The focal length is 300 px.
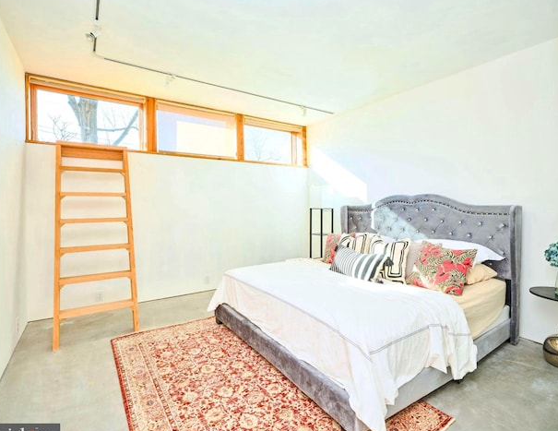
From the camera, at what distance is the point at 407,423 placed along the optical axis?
167 centimetres

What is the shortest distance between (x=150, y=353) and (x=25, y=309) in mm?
1646

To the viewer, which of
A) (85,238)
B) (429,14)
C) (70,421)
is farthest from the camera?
(85,238)

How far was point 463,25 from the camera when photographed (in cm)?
231

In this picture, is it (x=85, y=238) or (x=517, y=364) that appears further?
(x=85, y=238)

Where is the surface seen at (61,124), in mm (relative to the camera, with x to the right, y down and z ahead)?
(-2483, -1040, 3453)

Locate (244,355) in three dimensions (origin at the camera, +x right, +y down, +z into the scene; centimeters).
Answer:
(-28, 116, 246)

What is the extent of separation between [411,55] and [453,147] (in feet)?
3.50

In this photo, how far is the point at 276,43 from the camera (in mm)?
2604

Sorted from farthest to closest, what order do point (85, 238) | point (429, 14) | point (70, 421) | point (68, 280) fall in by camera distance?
1. point (85, 238)
2. point (68, 280)
3. point (429, 14)
4. point (70, 421)

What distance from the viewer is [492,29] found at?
7.74ft

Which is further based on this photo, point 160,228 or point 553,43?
point 160,228

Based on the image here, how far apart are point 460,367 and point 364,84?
9.59 feet

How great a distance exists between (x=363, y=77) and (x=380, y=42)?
0.68 metres

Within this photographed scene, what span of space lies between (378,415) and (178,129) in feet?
12.9

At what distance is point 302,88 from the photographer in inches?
141

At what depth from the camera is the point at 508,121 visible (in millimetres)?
2786

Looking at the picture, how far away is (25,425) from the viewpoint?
169cm

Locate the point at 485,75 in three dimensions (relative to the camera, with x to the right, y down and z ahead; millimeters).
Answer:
(2022, -1368, 2927)

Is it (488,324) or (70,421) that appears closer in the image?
(70,421)

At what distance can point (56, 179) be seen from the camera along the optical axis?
9.59 feet

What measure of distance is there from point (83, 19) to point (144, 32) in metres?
0.42

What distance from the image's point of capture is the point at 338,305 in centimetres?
191
